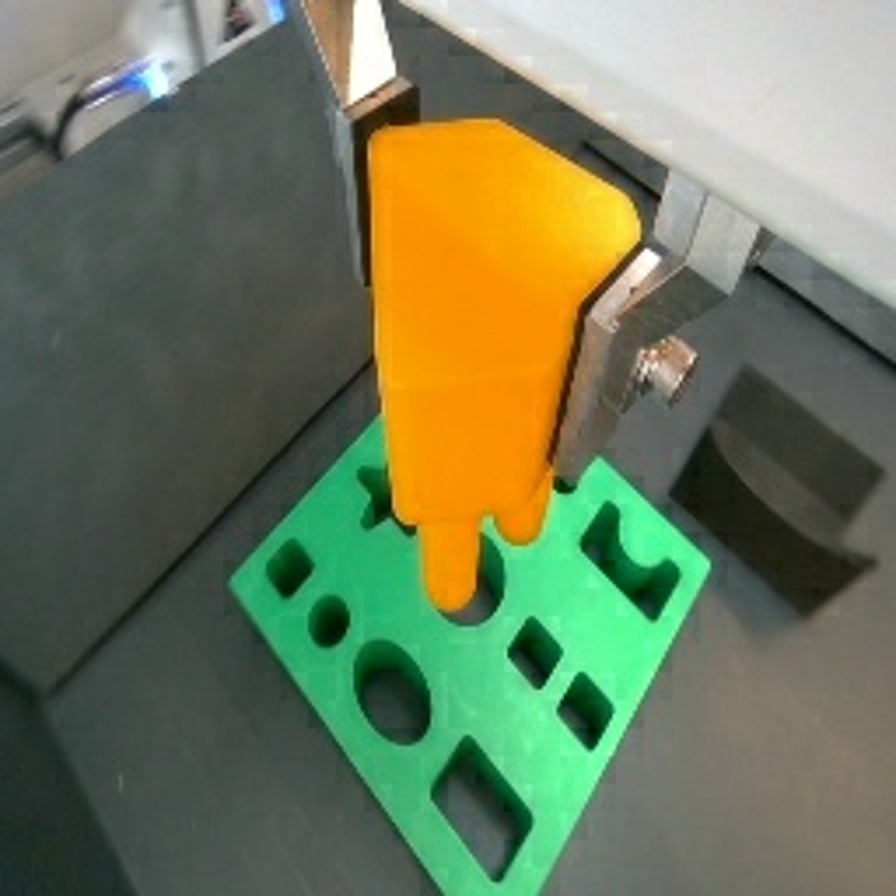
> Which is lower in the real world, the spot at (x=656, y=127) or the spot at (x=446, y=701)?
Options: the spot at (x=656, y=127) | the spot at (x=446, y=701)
the spot at (x=446, y=701)
